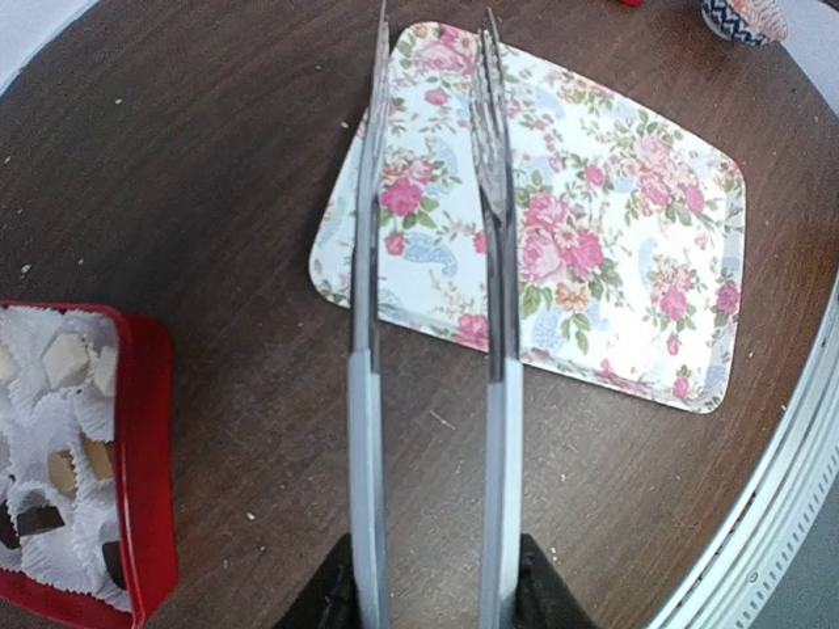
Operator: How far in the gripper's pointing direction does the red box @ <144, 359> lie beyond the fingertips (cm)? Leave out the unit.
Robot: 10.9
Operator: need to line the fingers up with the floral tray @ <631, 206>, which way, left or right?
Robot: right
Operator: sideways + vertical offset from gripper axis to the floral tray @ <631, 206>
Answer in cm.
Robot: 13.9 to the right and 4.8 up
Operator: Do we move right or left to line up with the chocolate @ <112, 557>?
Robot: left
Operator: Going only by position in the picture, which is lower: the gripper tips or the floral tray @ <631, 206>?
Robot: the gripper tips
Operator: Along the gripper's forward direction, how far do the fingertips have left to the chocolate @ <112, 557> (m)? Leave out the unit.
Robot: 0.056
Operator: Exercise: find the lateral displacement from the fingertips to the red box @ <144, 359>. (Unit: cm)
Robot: 15.2 to the left
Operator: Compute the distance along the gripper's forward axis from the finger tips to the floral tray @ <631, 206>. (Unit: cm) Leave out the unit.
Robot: 23.3
